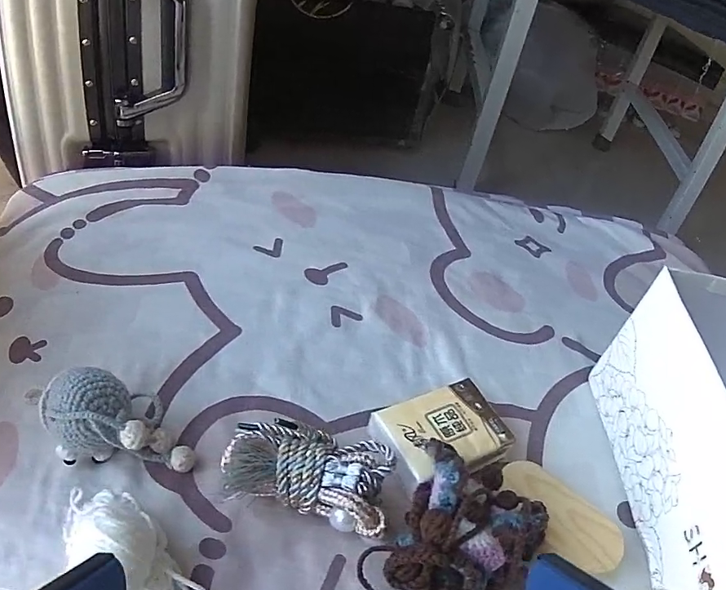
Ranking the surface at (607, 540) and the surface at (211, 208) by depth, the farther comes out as the surface at (211, 208).
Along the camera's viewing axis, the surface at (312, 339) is 41.1 centimetres out.
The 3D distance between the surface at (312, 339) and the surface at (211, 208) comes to 15.9 centimetres.
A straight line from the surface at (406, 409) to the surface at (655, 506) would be 17.0 centimetres long.
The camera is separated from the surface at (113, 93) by 49.3 centimetres.
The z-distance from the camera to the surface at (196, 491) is 31.6 centimetres.
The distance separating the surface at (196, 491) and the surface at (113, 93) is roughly 36.6 centimetres.
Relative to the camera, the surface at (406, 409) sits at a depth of 35.3 centimetres.
